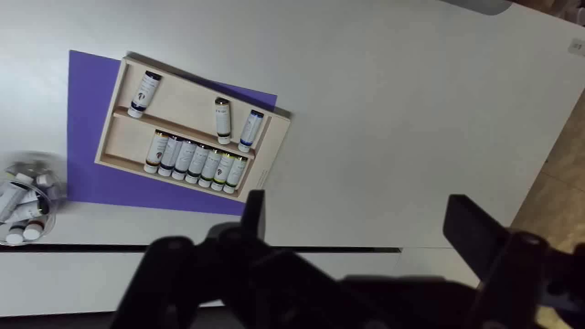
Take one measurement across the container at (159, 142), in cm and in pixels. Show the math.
True size ≈ 7.8 cm
Opposite edges: (149, 172), (163, 131)
Size in pixels = √((163 − 149)² + (172 − 131)²) = 43 px
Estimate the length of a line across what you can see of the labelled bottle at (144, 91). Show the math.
True size ≈ 7.9 cm
Opposite edges: (133, 117), (154, 73)
Size in pixels = √((154 − 133)² + (117 − 73)²) = 49 px
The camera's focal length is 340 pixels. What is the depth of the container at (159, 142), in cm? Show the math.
Distance = focal length × true size ÷ size in pixels = 340 × 7.8 ÷ 43 = 61.7 cm
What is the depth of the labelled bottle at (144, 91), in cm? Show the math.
Distance = focal length × true size ÷ size in pixels = 340 × 7.9 ÷ 49 = 54.8 cm
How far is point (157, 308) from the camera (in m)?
0.081
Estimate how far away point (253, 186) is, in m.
0.650
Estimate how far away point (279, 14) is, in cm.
56.1
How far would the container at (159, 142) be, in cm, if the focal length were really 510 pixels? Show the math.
Distance = focal length × true size ÷ size in pixels = 510 × 7.8 ÷ 43 = 92.5 cm
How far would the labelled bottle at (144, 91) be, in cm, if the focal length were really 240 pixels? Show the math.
Distance = focal length × true size ÷ size in pixels = 240 × 7.9 ÷ 49 = 38.7 cm
